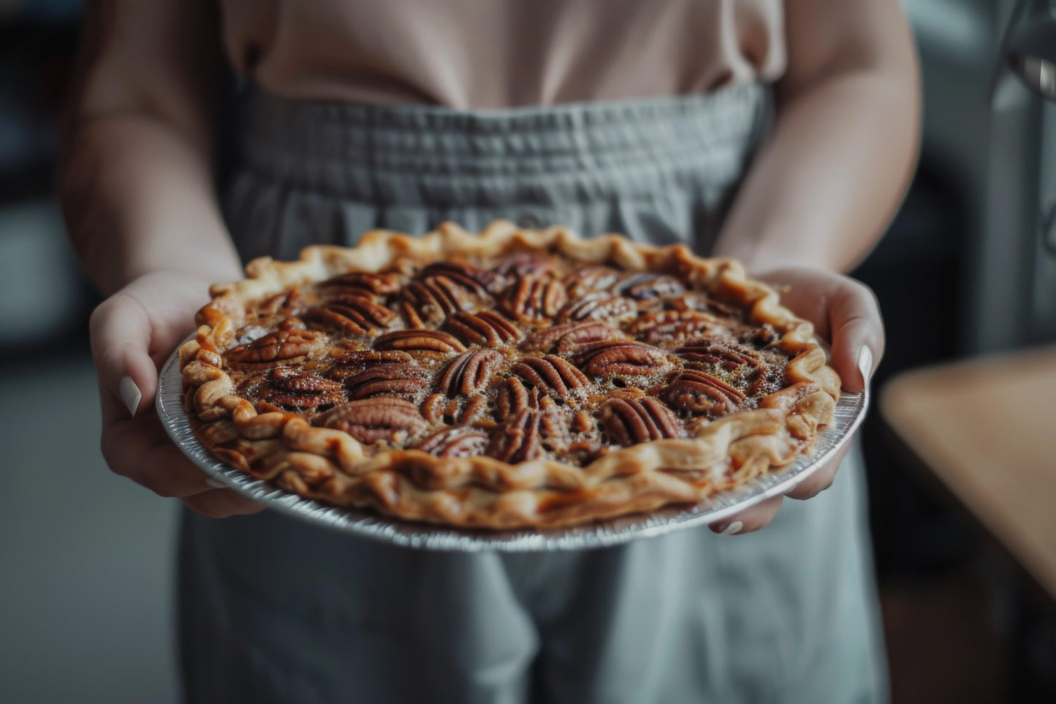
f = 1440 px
- distance camera to the golden brown crust near <486, 474>: 0.48 m
- camera depth of the baked pastry near <502, 374>: 0.55 m
- viewer distance to the pecan half near <375, 419>: 0.51 m
- which farther the point at <352, 495> or the point at <561, 260>: the point at <561, 260>
- lens-to-aluminum pie pan near <503, 538> distance: 0.46 m
- lens-to-point at <674, 557> distance: 0.64 m
- true distance the pecan half near <375, 419> to the baked pastry near <502, 374>: 0.06 m
